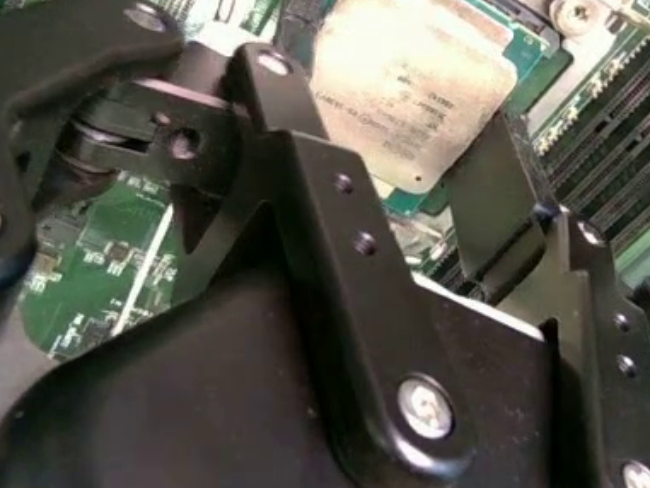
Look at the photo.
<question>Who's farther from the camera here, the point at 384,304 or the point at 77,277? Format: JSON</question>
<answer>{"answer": "point at 77,277"}</answer>
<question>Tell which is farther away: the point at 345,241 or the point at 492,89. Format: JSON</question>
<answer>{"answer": "point at 492,89"}</answer>
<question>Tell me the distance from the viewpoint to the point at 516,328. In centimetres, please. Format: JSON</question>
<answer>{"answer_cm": 9.7}</answer>
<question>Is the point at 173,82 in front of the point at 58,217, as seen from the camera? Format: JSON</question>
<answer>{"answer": true}</answer>
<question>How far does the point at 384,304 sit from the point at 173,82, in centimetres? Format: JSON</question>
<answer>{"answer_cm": 5.6}</answer>
